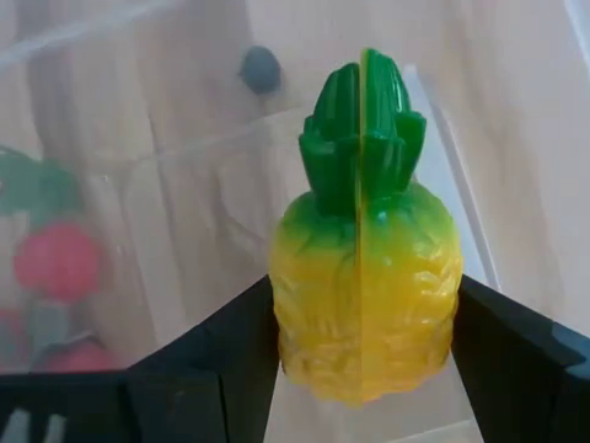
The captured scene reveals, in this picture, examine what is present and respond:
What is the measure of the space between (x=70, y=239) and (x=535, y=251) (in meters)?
0.17

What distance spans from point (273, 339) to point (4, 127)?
0.14m

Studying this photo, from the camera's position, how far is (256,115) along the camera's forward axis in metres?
0.14

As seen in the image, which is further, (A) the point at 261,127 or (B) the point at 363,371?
(A) the point at 261,127

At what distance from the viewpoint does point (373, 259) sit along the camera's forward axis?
76 mm

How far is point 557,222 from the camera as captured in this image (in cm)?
12.7

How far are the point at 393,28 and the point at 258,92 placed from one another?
5.3 cm

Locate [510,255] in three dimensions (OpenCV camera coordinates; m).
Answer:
(0.073, 0.011, 0.130)

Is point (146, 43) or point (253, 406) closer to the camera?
point (253, 406)

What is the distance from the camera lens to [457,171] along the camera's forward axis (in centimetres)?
13.3

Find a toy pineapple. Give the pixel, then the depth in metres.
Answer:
(365,266), 0.076 metres

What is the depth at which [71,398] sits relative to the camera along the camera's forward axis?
3.8 cm

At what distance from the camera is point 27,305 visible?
0.512 ft

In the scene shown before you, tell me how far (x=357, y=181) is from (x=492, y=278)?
8.1cm

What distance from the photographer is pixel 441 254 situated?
0.256 ft

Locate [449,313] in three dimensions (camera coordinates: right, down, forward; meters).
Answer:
(0.033, 0.019, 0.082)

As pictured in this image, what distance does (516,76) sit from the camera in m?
0.13
